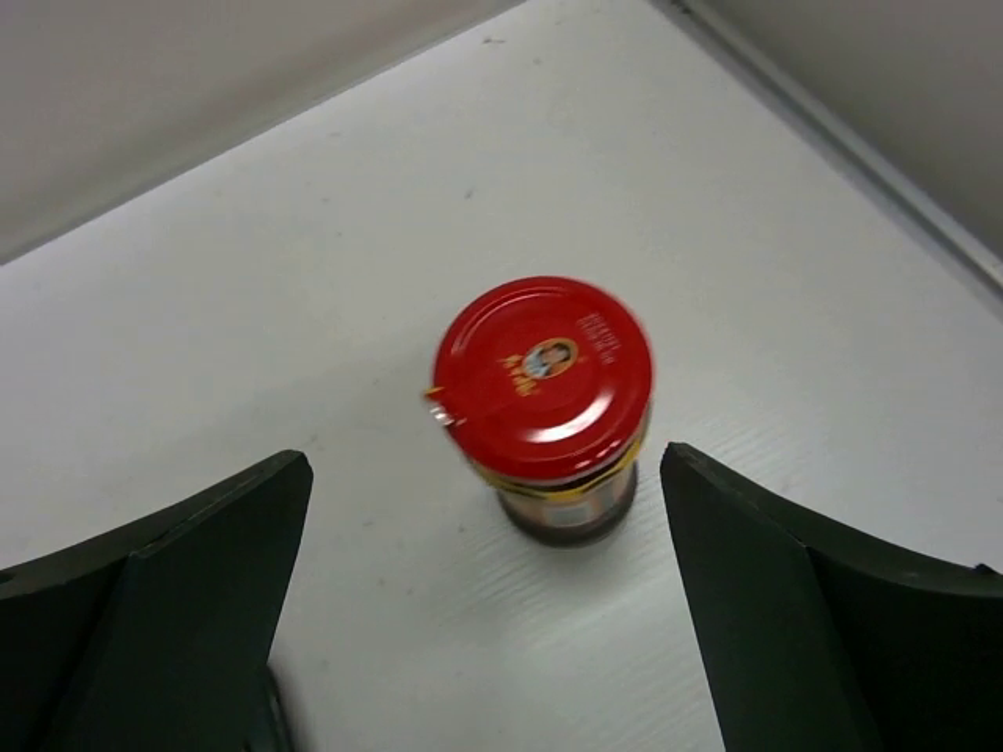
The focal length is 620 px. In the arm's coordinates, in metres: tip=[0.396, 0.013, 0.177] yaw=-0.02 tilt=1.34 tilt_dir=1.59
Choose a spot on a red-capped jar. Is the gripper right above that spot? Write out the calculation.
Red-capped jar: at (541, 376)
Where the gripper would land: (554, 571)
Error right in the picture ≈ 0.013 m (measured parallel to the ground, though from here the point appears left of the landing spot)
Error up in the picture ≈ 0.032 m
Picture right, in the arm's axes = (cos(yaw), sin(yaw)) = (cos(-0.02), sin(-0.02)) = (1.000, -0.020)
Picture up, in the arm's axes = (-sin(yaw), cos(yaw)) = (0.020, 1.000)
Move = error right · picture right + error up · picture up = 0.013 · (1.000, -0.020) + 0.032 · (0.020, 1.000) = (0.014, 0.032) m
New position = tip + move = (0.396, 0.013) + (0.014, 0.032) = (0.410, 0.045) m
Distance to move = √(0.014² + 0.032²) = 0.035 m
Lined up (within 0.02 m)? 0.035 ≥ 0.02, so no
